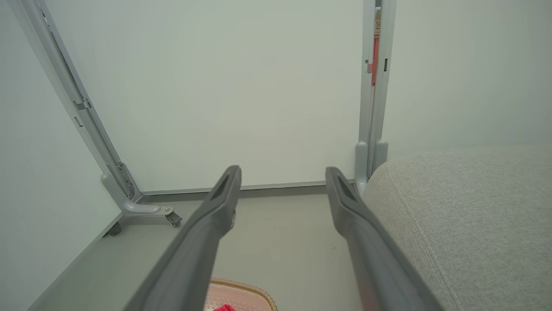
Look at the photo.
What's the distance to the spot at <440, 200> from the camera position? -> 30.2 centimetres
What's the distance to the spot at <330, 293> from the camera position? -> 52.8 centimetres
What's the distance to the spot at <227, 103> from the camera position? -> 70.7 centimetres
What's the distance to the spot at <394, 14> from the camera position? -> 54.9 centimetres
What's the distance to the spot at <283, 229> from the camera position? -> 73.1 centimetres
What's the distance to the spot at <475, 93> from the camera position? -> 61.5 centimetres
